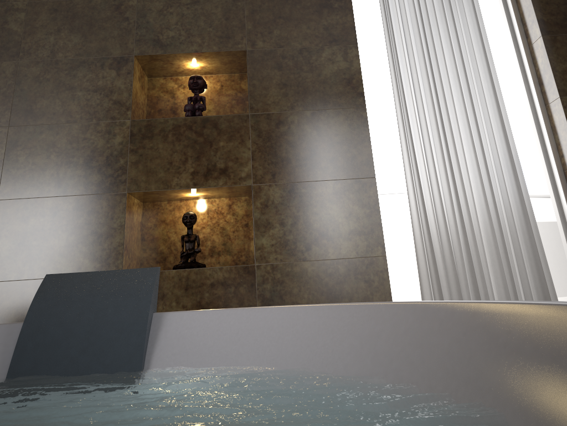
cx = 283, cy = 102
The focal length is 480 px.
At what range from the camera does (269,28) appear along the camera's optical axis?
8.41ft

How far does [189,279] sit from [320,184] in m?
0.73

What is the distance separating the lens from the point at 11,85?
7.93 feet

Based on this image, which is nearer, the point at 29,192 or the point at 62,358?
the point at 62,358

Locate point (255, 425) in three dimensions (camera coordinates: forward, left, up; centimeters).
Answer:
(62, 4, -42)

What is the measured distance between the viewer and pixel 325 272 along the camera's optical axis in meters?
2.12

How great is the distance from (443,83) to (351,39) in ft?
1.71

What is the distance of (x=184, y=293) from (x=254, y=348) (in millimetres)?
1062

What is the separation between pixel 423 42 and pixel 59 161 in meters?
1.92

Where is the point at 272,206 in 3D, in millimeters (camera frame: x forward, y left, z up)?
(2223, 50, -479)

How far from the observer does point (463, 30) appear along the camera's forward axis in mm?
2566

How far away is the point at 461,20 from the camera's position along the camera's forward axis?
8.48 feet

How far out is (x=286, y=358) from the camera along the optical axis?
1.05 m

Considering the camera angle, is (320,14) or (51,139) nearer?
(51,139)

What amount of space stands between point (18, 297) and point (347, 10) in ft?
6.82

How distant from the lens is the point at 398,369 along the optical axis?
2.74 ft

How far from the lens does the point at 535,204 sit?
103 inches

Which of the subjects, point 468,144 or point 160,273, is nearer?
point 160,273

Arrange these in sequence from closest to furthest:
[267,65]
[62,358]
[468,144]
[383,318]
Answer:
[383,318] → [62,358] → [468,144] → [267,65]

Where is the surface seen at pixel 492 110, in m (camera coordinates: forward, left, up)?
(2.38, -1.04, -0.04)

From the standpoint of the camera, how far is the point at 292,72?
8.12 ft

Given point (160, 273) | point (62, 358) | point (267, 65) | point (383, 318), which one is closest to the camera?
point (383, 318)

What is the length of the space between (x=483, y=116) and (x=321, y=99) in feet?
2.65
